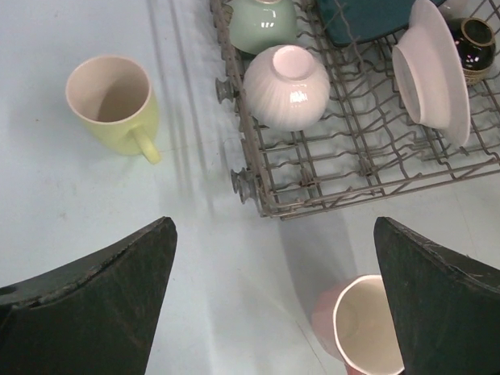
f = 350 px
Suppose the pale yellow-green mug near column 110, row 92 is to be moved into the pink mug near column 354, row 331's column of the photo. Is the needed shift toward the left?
no
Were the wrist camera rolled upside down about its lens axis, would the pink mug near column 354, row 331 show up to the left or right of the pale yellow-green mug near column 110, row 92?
left
